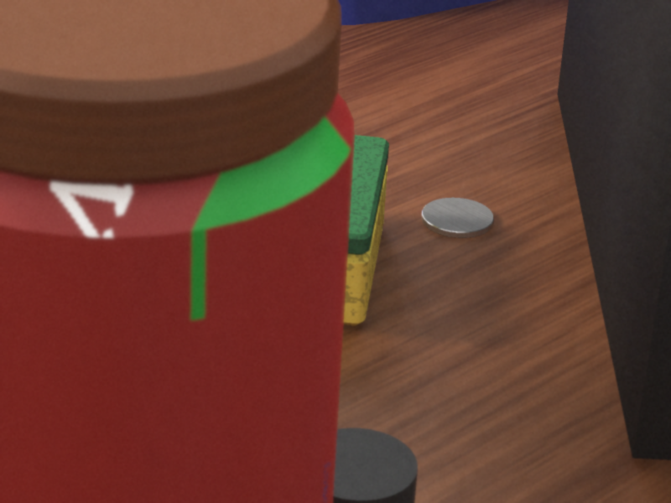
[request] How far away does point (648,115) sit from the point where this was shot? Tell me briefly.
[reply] Roughly 41.5 centimetres from the viewpoint.
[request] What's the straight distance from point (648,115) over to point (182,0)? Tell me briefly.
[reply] Around 19.1 centimetres, point to point.
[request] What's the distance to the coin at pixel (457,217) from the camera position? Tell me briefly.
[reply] Approximately 50.6 centimetres.
